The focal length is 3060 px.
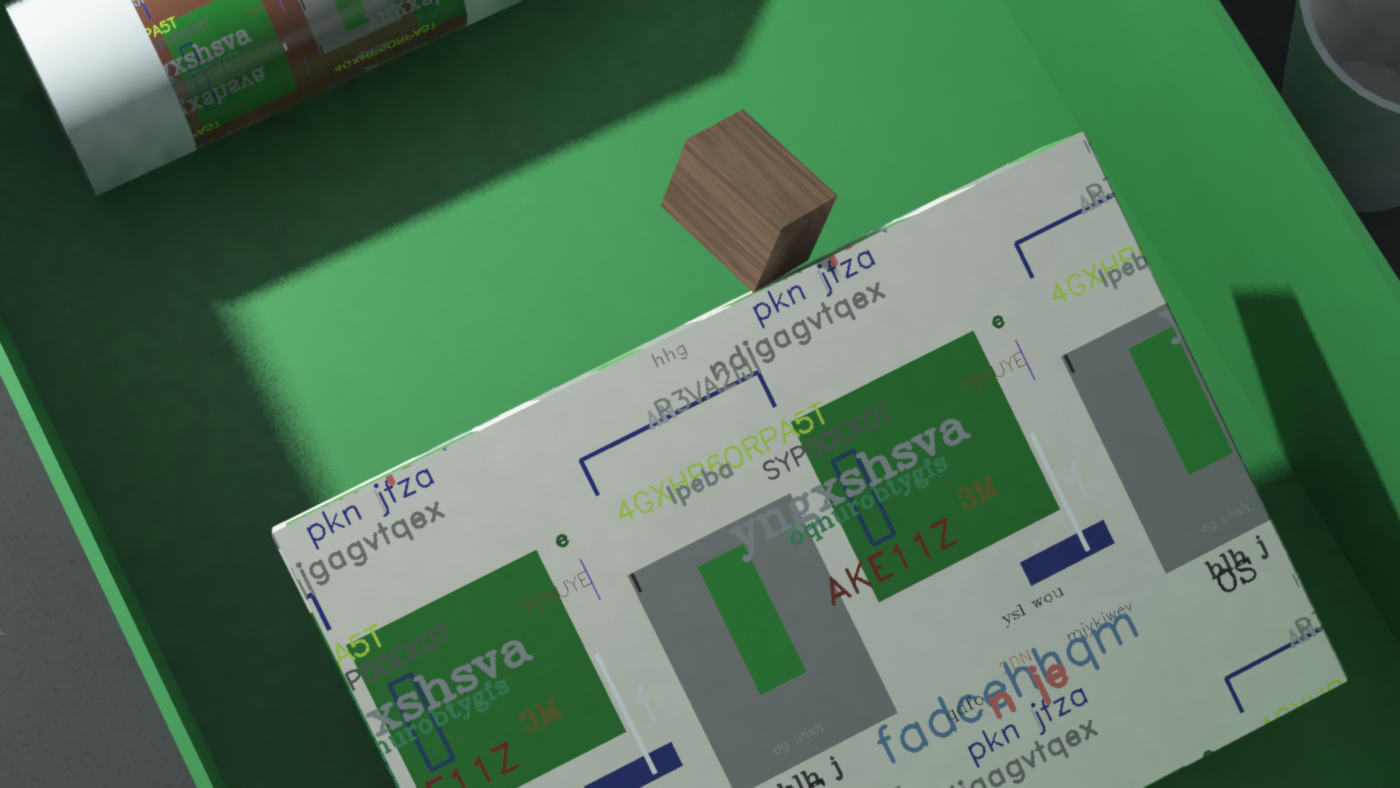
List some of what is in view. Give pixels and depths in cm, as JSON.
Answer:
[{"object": "box", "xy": [839, 537], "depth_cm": 98.5}]

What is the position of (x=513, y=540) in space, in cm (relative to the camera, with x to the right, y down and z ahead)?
(-5.9, 4.6, 97.1)

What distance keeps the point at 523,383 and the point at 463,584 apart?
0.164 meters

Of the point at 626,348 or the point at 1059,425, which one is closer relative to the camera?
the point at 1059,425

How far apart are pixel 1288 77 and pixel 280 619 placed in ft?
1.350

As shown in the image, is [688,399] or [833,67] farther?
[833,67]

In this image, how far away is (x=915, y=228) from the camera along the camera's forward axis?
3.247ft

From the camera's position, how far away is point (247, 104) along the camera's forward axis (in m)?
1.105

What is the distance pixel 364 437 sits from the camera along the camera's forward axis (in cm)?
111.0

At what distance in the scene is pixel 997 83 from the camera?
3.814 ft

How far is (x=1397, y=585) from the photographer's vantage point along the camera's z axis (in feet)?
3.498

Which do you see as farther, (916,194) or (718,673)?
(916,194)

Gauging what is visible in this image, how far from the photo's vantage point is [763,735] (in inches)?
38.61

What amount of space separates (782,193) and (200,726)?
0.285m

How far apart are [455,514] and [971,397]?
0.171m

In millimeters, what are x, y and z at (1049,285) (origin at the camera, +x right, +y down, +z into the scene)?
(114, -35, 996)

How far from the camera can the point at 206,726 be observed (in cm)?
107.3

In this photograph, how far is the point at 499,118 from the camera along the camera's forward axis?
1.154 meters
